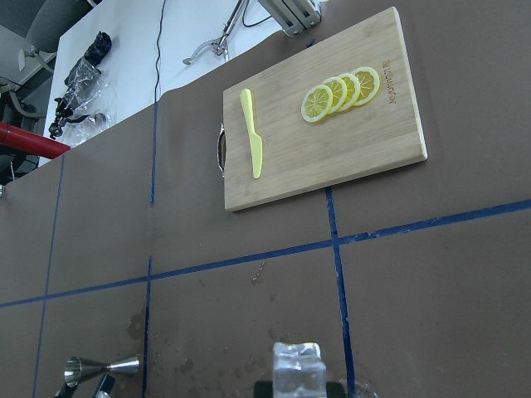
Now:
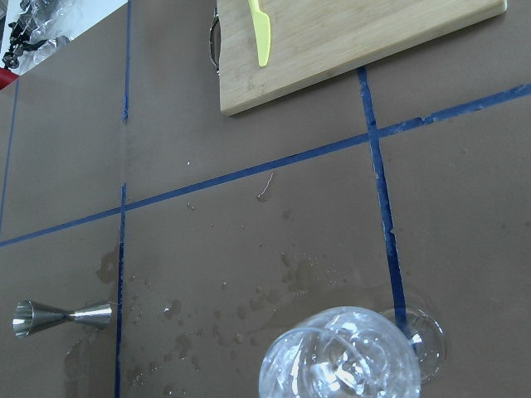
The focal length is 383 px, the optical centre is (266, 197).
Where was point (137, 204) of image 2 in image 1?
[160, 275]
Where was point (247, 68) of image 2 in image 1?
[245, 177]
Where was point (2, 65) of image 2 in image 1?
[48, 134]
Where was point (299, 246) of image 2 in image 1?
[281, 324]
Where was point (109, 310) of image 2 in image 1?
[137, 362]
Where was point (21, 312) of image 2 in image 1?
[71, 365]
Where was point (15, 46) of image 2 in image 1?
[59, 119]
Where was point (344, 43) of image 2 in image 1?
[315, 169]
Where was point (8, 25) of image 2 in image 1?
[54, 99]
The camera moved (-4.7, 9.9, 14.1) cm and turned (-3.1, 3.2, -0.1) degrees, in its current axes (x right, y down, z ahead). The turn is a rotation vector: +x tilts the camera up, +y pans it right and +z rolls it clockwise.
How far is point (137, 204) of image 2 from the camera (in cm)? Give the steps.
In image 1: (160, 275)
Lens distortion: small
Corrected for the turn = (160, 275) rotated by (3.1, -3.2, 0.1) degrees = (138, 255)
Shift in y = 255 − 204 = 51 px
Pixels from centre = 255 − 197 = 58 px
Depth = (focal length × move down − pixels from centre × move ahead) / shift = (383 × 9.9 − 58 × 14.1) / 51 = (3791.7 − 817.8) / 51 = 2973.9 / 51 = 58.3 cm
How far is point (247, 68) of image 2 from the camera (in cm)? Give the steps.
In image 1: (245, 177)
Lens distortion: small
Corrected for the turn = (245, 177) rotated by (3.1, -3.2, 0.1) degrees = (223, 156)
Shift in y = 156 − 68 = 88 px
Pixels from centre = 156 − 197 = -41 px
Depth = (focal length × move down − pixels from centre × move ahead) / shift = (383 × 9.9 − (-41) × 14.1) / 88 = (3791.7 − (-578.1)) / 88 = 4369.8 / 88 = 49.7 cm
